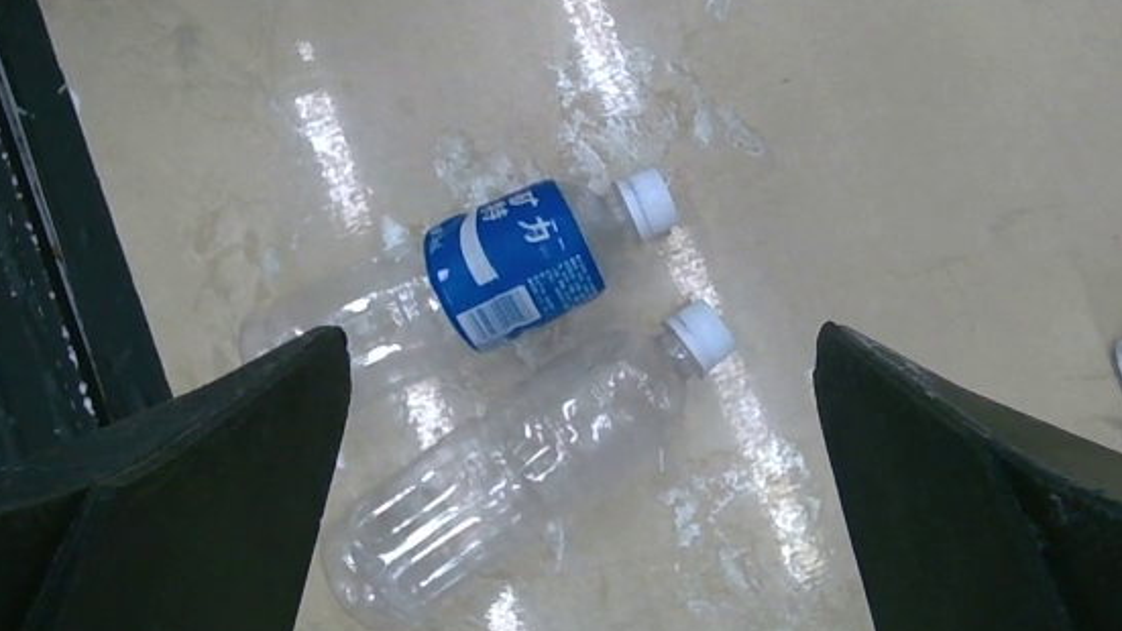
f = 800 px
Input: How wide does the hand have to open to take the blue label at (512, 263)?
Output: 6.8 centimetres
Input: Would a 3 centimetres slot accommodate the white-capped bottle at (587, 418) widthwise? Write 1 for yes and 0 for no.
Output: 0
Input: Need to know how long the white-capped bottle at (587, 418) is before moving on.
Output: 21.0 centimetres
Input: How far does the camera sit from the white-capped bottle at (587, 418)?
Output: 37.2 centimetres
Input: Report the depth value at the blue label at (512, 263).
Output: 35.4 centimetres
